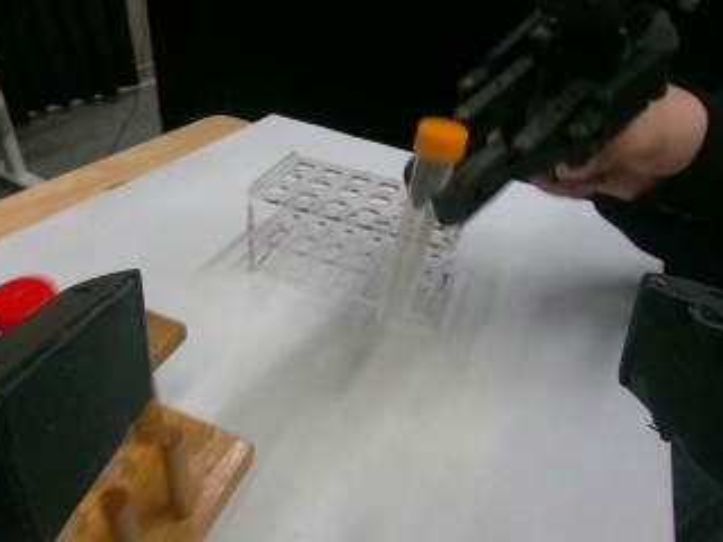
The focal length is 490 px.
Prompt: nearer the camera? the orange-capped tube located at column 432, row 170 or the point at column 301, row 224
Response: orange-capped tube located at column 432, row 170

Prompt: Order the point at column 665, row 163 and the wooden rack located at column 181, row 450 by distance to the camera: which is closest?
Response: wooden rack located at column 181, row 450

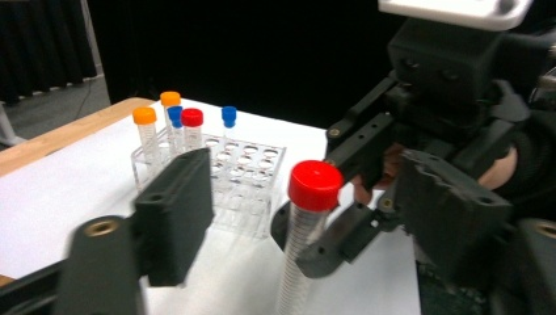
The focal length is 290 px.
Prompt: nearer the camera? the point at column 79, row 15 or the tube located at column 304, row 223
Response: tube located at column 304, row 223

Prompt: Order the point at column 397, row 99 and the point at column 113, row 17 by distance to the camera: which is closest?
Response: point at column 397, row 99

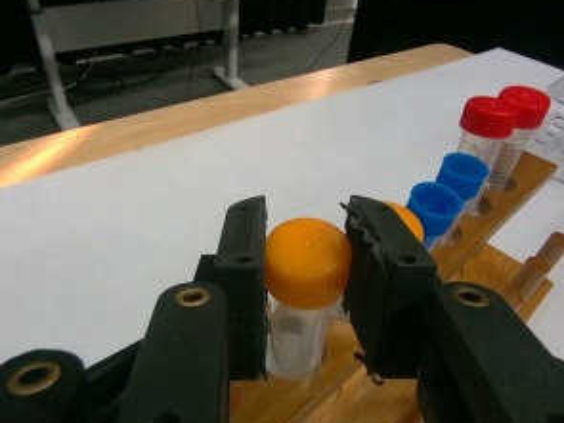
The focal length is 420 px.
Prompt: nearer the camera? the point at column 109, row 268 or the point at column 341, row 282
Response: point at column 341, row 282

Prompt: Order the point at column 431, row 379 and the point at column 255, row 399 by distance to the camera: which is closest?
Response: point at column 431, row 379

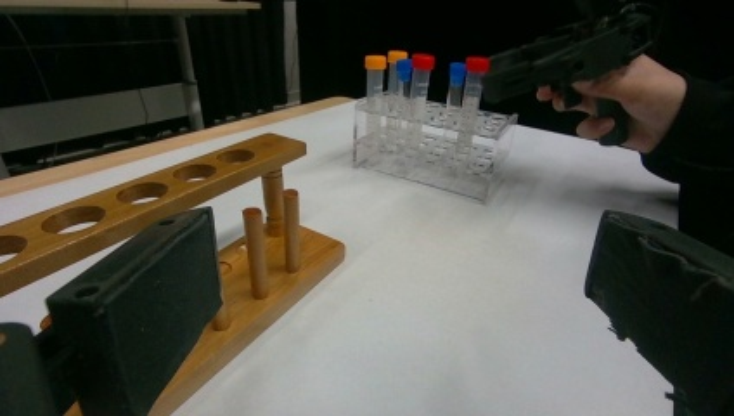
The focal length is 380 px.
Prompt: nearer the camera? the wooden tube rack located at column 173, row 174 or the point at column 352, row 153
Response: wooden tube rack located at column 173, row 174

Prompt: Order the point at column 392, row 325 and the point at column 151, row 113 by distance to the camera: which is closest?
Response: point at column 392, row 325

